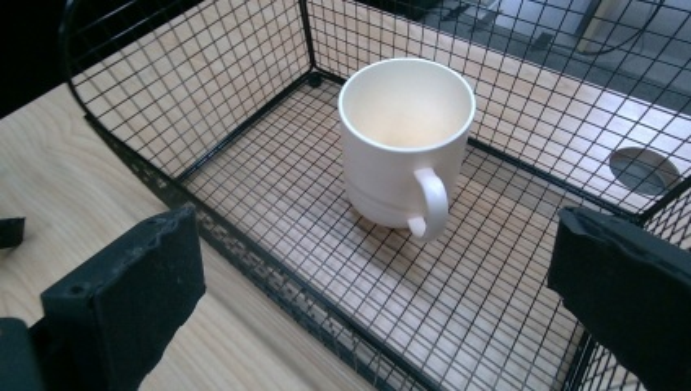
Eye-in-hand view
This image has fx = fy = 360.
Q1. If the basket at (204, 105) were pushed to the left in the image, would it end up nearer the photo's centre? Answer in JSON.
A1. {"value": "no"}

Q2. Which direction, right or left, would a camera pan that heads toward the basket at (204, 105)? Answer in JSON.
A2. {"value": "left"}

